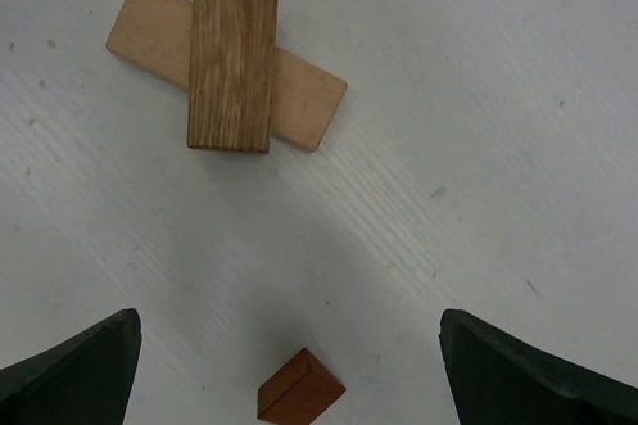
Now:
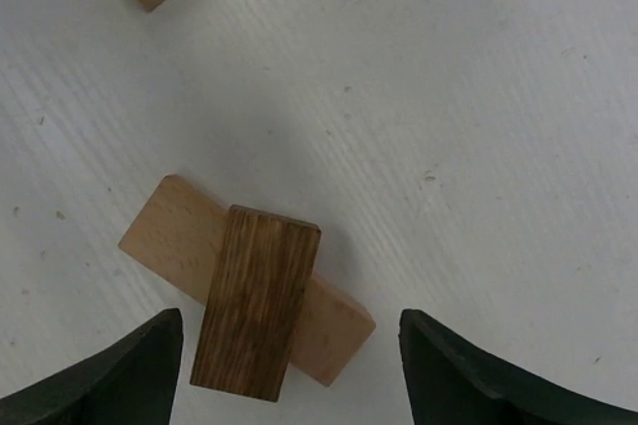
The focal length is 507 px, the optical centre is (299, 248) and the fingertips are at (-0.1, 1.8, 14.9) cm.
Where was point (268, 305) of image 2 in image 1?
[244, 57]
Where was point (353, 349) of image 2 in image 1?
[330, 111]
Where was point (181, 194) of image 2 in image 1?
out of view
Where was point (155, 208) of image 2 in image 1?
[132, 5]
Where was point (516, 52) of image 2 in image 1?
out of view
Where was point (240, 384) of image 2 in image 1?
[232, 136]
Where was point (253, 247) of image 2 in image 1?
[221, 6]
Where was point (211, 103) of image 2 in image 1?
out of view
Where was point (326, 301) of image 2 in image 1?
[297, 66]
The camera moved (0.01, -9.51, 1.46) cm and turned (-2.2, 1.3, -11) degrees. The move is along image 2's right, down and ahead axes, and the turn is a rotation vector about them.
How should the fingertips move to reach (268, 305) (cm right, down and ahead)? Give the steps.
In image 1: (244, 57)
Lens distortion: small
Without the rotation = (244, 57) rotated by (2.2, -1.3, 11) degrees = (271, 26)
Disparity in y = 26 - 305 = -279 px
Pixels from centre = 26 - 248 = -222 px
Depth = (focal length · move down - pixels from centre · move ahead) / disparity = (507 · (-9.51) - (-222) · 1.46) / (-279) = (-4821.57 - (-324.12)) / (-279) = -4497.45 / (-279) = 16.1 cm
Right of the camera = (x - centre x) · depth / focal length = (268 - 299) · 16.1 / 507 = -1.0 cm
Down from the camera = (y - centre y) · depth / focal length = (305 - 248) · 16.1 / 507 = 1.8 cm
Offset = (right, down, depth) - fingertips = (-1.0, 1.8, 16.1) - (-0.1, 1.8, 14.9) = (-0.9, 0.0, 1.2) cm
If I closed now, would that point be between the fingertips? maybe
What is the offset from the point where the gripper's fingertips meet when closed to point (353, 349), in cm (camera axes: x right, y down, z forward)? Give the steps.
In image 1: (330, 111)
Lens distortion: small
Without the rotation = (330, 111) rotated by (2.2, -1.3, 11) degrees = (346, 98)
Disparity in y = 98 - 349 = -251 px
Pixels from centre = 98 - 248 = -150 px
Depth = (focal length · move down - pixels from centre · move ahead) / disparity = (507 · (-9.51) - (-150) · 1.46) / (-251) = (-4821.57 - (-219)) / (-251) = -4602.57 / (-251) = 18.3 cm
Right of the camera = (x - centre x) · depth / focal length = (353 - 299) · 18.3 / 507 = 1.9 cm
Down from the camera = (y - centre y) · depth / focal length = (349 - 248) · 18.3 / 507 = 3.6 cm
Offset = (right, down, depth) - fingertips = (1.9, 3.6, 18.3) - (-0.1, 1.8, 14.9) = (2.0, 1.8, 3.4) cm
If I closed now, would that point be between the fingertips? no
